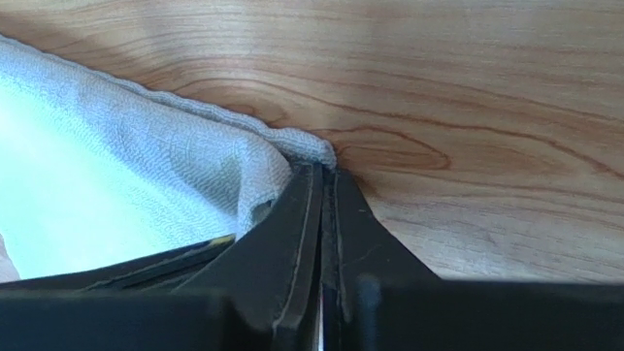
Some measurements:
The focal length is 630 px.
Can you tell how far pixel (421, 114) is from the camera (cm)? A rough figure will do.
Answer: 13cm
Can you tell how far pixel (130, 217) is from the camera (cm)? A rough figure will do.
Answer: 21cm
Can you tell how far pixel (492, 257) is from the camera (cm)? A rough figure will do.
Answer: 13cm
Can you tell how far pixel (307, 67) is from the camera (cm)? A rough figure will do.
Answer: 14cm
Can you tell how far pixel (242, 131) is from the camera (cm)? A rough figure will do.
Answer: 16cm
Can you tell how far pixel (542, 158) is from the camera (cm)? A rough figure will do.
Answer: 11cm
